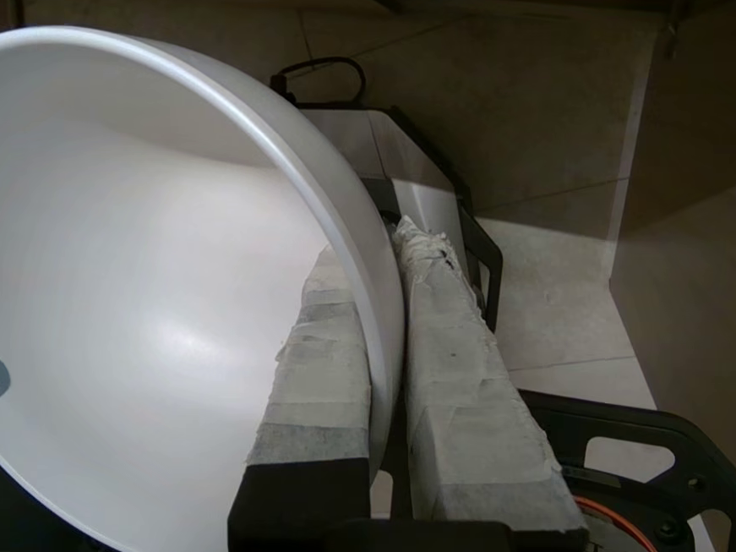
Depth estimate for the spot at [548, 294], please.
104.5 centimeters

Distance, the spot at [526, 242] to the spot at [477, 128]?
22.7 centimeters

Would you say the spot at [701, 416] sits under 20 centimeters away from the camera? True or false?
False

